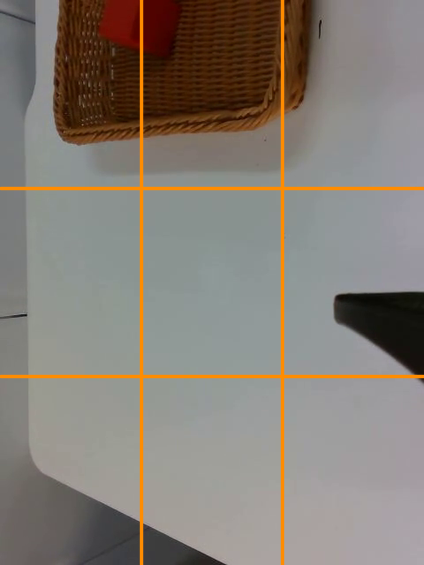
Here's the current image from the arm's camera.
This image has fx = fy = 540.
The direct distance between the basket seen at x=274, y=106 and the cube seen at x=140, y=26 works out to 6.7 inches.
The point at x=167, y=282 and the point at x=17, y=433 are 13.5 inches apart.
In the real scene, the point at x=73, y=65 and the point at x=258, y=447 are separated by 16.7 inches, point to point.
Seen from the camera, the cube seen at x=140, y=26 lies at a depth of 19.2 inches.
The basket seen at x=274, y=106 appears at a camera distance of 15.8 inches.
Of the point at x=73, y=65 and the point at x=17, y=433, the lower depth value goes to the point at x=73, y=65.
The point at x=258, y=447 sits 19.4 inches from the camera.
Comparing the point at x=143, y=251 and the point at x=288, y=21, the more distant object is the point at x=143, y=251.
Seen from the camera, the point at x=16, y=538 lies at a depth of 28.9 inches.
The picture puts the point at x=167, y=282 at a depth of 22.1 inches.
